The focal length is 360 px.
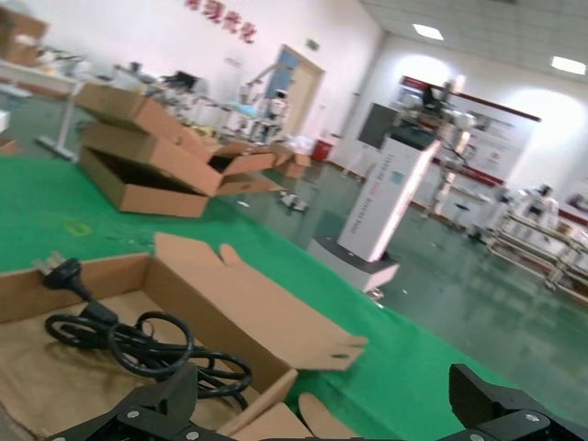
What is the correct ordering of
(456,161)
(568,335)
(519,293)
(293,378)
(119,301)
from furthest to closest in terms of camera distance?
(519,293)
(568,335)
(456,161)
(119,301)
(293,378)

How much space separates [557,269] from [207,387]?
6652 mm

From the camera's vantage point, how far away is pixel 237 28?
5.323m

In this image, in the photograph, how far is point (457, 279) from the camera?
4230mm

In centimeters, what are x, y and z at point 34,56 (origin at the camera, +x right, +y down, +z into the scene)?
(-184.4, -117.2, 250.9)

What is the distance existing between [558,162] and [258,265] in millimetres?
6802

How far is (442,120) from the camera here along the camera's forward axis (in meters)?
2.480

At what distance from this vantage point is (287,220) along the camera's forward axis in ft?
12.549

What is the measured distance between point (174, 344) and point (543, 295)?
5.979 meters

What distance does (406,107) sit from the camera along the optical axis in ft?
8.321

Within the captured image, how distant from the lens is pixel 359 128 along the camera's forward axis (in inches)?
289.75

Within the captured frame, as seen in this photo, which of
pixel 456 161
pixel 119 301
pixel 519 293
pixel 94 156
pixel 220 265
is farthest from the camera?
pixel 519 293

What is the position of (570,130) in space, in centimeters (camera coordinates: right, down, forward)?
(439.8, -148.8, 570.9)

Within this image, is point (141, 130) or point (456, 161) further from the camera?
point (456, 161)

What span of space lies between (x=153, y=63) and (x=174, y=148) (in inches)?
194.31

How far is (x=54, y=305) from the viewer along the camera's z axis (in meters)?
0.379

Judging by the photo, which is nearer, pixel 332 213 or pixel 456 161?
pixel 456 161

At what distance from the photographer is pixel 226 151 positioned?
30.76 inches

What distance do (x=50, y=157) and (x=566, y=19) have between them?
6.279 m

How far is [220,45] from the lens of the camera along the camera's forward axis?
5285mm

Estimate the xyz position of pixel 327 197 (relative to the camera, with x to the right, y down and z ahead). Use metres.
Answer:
(0.477, -0.374, 5.472)

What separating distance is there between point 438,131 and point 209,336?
2.470 metres

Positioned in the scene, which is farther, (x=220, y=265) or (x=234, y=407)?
(x=220, y=265)
